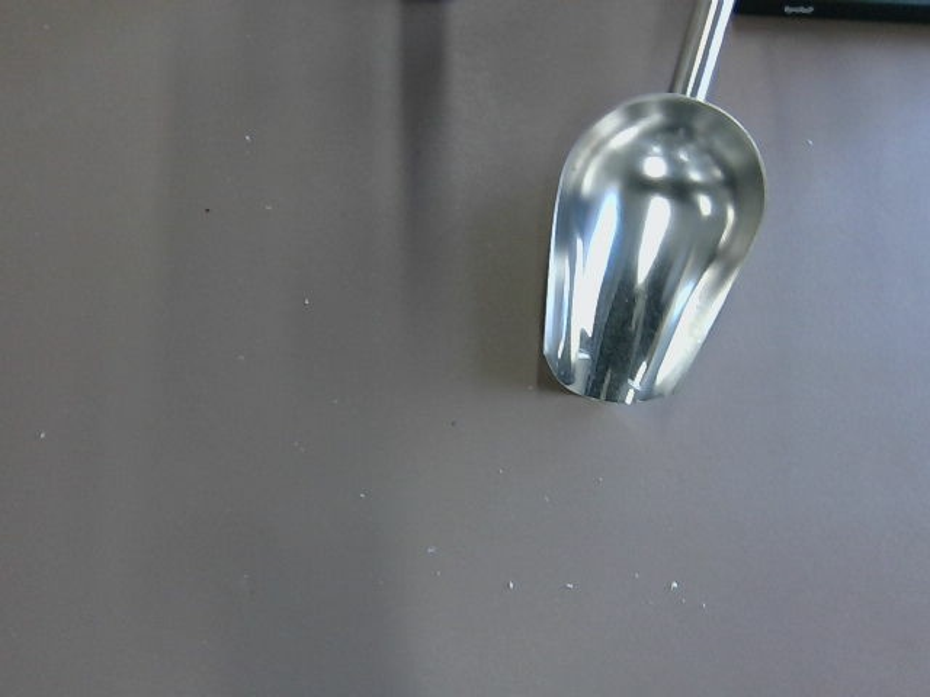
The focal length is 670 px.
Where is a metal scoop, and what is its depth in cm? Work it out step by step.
Position in the image: (660, 202)
Endpoints: (629, 402), (686, 35)
Apparent span = sqrt((686 - 629)**2 + (402 - 35)**2) = 371 px
Real span ~ 18.2 cm
Depth = focal length * real span / apparent span = 670 * 18.2 / 371 = 32.9 cm
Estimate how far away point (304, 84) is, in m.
0.350
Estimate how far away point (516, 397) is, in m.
0.338
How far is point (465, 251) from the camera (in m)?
0.344
